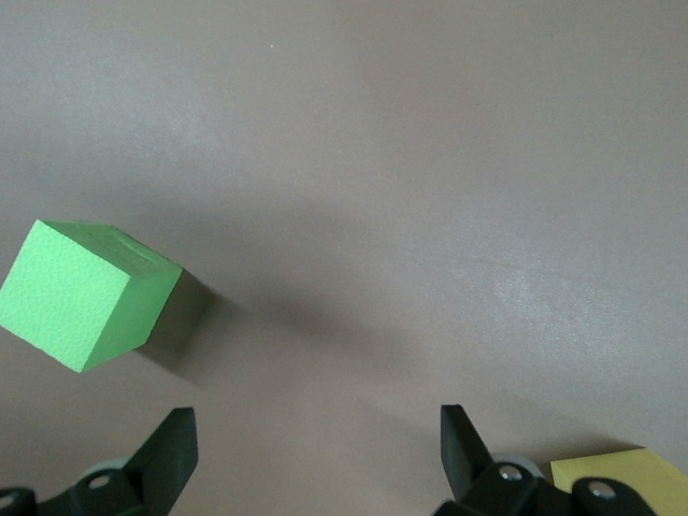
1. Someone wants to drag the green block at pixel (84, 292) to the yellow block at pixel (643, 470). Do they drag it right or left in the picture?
right
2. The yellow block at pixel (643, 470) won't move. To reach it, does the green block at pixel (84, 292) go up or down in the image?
down
